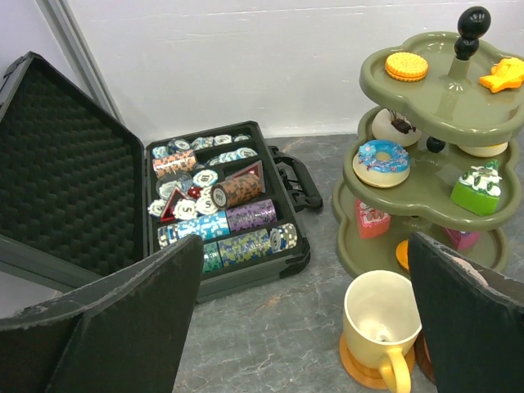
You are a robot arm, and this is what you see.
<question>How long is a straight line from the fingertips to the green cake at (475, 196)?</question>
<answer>It's 30.7 centimeters.</answer>
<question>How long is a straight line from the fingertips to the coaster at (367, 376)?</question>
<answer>It's 31.7 centimeters.</answer>
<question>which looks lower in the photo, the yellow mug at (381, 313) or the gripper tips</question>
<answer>In the photo, the yellow mug at (381, 313) appears lower than the gripper tips.</answer>
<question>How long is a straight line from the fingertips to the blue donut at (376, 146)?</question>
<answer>It's 31.4 centimeters.</answer>
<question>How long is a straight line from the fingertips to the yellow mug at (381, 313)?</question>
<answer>It's 29.9 centimeters.</answer>
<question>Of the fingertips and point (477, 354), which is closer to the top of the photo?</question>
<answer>The fingertips are closer to the top edge than point (477, 354).</answer>
